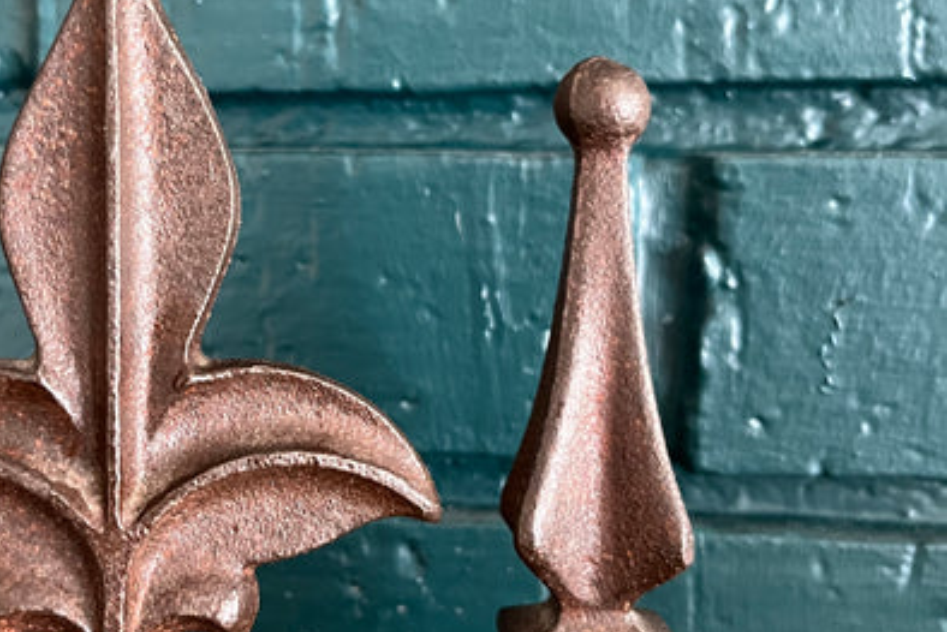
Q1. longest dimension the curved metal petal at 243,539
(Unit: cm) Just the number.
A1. 4.8

